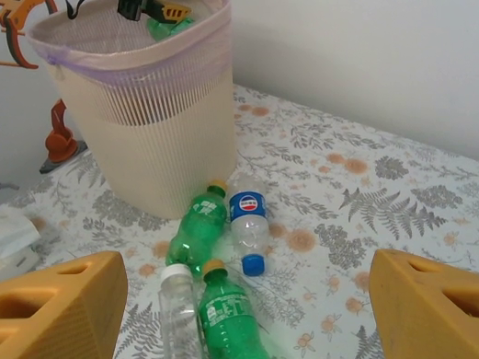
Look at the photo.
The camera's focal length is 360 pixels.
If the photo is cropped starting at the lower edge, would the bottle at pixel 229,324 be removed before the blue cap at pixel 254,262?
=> yes
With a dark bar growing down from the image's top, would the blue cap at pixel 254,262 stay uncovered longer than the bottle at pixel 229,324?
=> no
